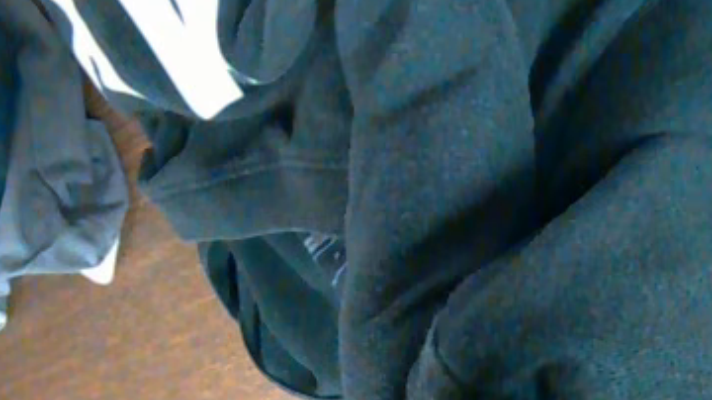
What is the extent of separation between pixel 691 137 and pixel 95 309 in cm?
26.8

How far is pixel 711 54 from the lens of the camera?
6.17 inches

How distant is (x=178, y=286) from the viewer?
0.29 meters

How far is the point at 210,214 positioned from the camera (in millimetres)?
212

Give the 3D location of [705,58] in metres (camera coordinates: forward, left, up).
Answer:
(0.157, -0.090, 0.037)

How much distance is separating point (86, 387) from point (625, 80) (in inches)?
11.22

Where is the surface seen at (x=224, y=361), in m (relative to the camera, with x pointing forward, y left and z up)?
(0.284, 0.056, -0.070)

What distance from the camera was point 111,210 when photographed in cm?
28.4

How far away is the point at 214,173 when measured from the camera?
207 millimetres

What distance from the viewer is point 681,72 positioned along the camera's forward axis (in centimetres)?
15.9

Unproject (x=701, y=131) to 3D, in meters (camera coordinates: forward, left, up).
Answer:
(0.155, -0.088, 0.018)

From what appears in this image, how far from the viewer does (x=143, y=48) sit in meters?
0.18

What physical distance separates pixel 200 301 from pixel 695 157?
0.21m

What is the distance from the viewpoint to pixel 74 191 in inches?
11.08

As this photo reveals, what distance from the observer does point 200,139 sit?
8.16 inches

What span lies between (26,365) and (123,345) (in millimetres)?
68
